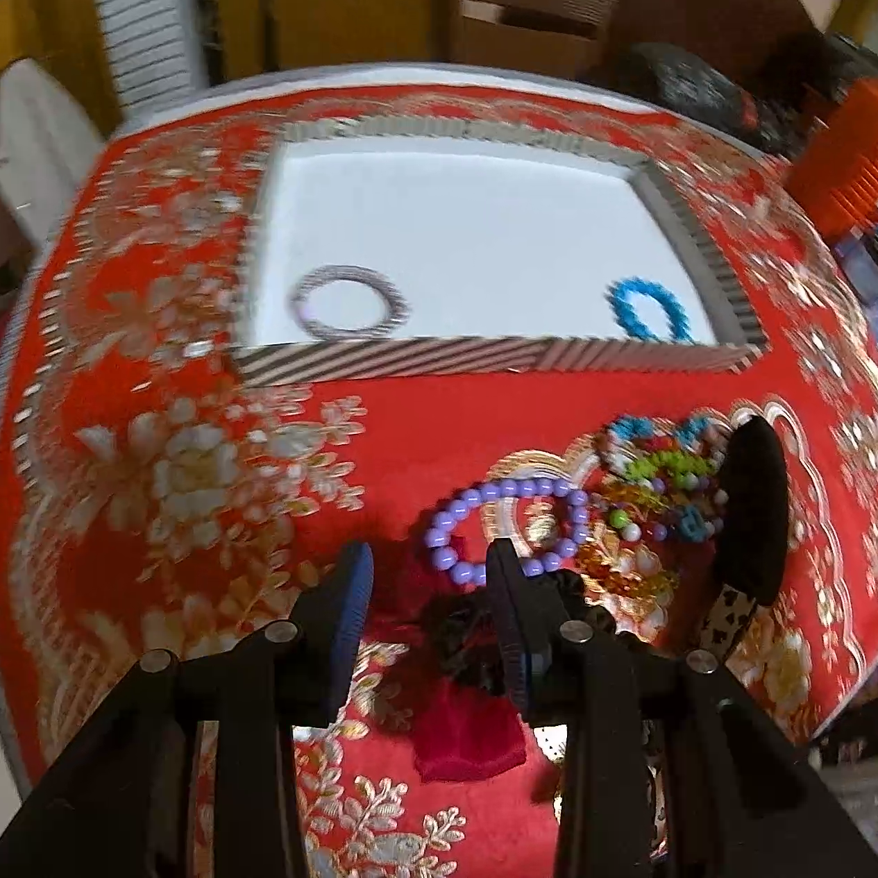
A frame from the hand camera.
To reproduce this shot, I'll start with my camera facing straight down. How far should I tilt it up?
23 degrees

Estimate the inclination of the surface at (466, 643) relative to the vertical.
65 degrees

